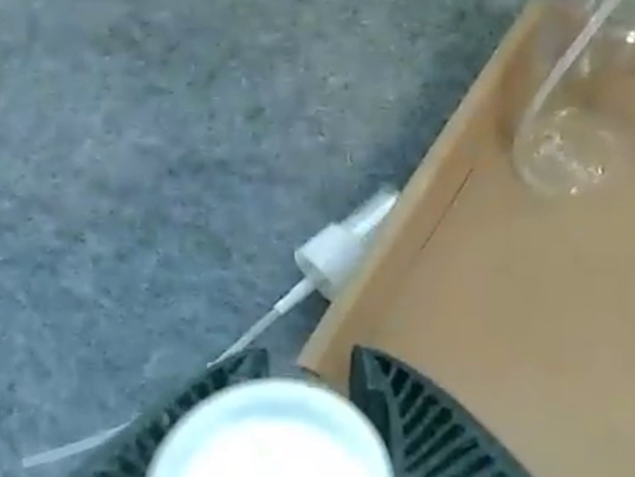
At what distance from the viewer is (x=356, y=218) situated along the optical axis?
21.6 cm

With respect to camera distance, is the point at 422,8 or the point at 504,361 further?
the point at 422,8

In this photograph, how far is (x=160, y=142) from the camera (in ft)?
0.83

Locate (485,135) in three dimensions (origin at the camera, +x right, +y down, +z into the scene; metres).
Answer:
(0.056, -0.034, 0.234)

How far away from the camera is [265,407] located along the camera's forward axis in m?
0.09

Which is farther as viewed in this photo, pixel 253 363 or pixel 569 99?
pixel 569 99

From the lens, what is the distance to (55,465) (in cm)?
22.0

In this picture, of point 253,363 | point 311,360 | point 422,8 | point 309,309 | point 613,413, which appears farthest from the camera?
point 422,8

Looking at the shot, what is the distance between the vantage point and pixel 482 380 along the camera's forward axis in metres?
0.21

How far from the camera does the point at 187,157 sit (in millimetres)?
251

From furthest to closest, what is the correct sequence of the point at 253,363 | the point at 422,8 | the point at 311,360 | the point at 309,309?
1. the point at 422,8
2. the point at 309,309
3. the point at 311,360
4. the point at 253,363

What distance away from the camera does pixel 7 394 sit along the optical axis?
0.23 meters

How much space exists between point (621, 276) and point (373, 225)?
0.08m

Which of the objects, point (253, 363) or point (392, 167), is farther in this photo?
point (392, 167)

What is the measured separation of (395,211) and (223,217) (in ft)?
0.24

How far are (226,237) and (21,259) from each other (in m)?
0.07

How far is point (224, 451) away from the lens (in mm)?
87

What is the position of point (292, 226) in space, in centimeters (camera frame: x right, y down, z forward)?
(-0.8, -0.4, 23.8)

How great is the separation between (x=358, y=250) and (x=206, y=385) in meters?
0.12

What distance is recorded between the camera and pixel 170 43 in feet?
0.88

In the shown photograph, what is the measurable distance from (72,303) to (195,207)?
0.166 feet

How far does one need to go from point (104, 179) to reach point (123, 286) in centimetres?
4.0

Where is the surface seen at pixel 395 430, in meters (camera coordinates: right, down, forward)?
(0.011, 0.027, 0.100)
